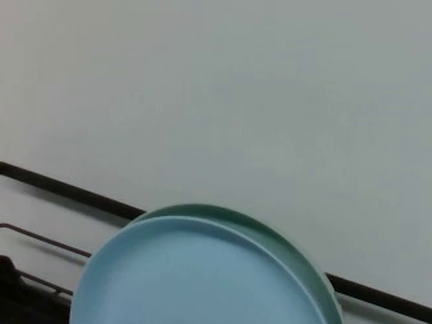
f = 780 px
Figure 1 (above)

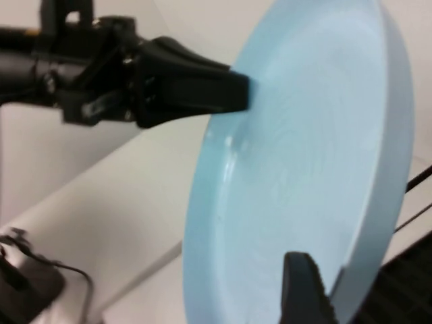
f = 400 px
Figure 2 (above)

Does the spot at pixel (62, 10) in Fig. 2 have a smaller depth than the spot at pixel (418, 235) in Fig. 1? yes
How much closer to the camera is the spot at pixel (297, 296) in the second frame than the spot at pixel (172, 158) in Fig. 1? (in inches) 20.1
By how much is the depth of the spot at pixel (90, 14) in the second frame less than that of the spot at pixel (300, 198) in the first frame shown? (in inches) 11.7
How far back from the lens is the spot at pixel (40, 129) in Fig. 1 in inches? 26.0
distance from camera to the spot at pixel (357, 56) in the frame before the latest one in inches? 19.6
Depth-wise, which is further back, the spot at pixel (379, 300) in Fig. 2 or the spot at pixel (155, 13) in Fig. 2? spot at pixel (155, 13) in Fig. 2
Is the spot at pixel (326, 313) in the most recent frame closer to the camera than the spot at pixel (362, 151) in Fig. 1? yes
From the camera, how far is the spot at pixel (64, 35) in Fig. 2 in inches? 10.2
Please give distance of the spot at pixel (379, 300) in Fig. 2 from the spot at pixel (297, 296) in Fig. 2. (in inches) 17.4
